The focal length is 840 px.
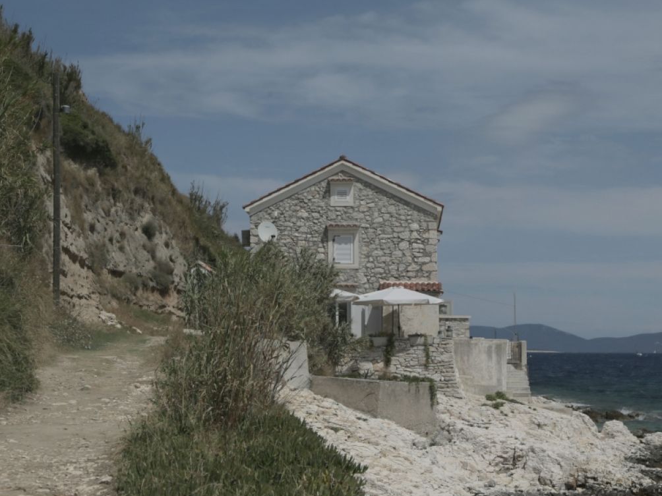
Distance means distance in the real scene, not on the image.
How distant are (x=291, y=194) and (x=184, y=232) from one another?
5.15 meters

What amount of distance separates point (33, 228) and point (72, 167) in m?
6.92

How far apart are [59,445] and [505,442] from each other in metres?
11.3

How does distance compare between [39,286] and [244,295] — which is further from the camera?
[39,286]

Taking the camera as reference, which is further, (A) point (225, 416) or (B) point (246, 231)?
(B) point (246, 231)

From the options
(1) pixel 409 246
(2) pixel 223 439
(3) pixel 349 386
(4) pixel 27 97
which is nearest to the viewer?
(2) pixel 223 439

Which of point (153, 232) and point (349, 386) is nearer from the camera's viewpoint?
point (349, 386)

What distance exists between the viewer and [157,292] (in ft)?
93.6

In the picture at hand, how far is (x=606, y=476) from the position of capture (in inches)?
737

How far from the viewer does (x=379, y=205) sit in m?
29.9

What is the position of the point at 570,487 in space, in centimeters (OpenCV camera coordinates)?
(507, 506, 1759)

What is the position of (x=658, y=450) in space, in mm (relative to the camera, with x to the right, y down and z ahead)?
(9692, 5995, 24527)

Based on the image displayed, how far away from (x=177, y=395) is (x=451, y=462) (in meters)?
8.70

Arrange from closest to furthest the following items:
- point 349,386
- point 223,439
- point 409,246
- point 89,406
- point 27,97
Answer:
point 223,439, point 89,406, point 349,386, point 27,97, point 409,246

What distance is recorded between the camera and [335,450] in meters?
10.9

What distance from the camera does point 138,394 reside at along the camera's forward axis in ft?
47.2

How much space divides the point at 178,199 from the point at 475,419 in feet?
55.7

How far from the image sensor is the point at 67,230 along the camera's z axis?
80.2 ft

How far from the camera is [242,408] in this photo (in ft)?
34.5

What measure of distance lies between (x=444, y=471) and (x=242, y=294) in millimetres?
7628

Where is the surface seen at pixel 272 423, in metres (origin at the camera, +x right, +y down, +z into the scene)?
(-0.74, 2.23, 10.69)

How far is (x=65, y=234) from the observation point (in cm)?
2420

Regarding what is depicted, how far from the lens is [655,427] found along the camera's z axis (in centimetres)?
3468
